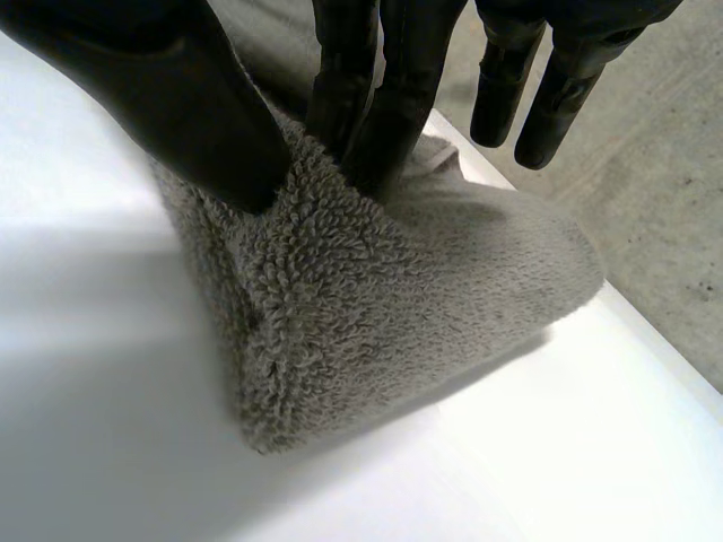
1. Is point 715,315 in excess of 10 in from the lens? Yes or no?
yes
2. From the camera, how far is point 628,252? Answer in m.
I'd say 0.595 m.
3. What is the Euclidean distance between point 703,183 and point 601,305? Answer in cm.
Just about 22.1 cm.
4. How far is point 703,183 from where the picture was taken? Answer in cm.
Close to 54.5 cm.
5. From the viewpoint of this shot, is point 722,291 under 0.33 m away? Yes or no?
no
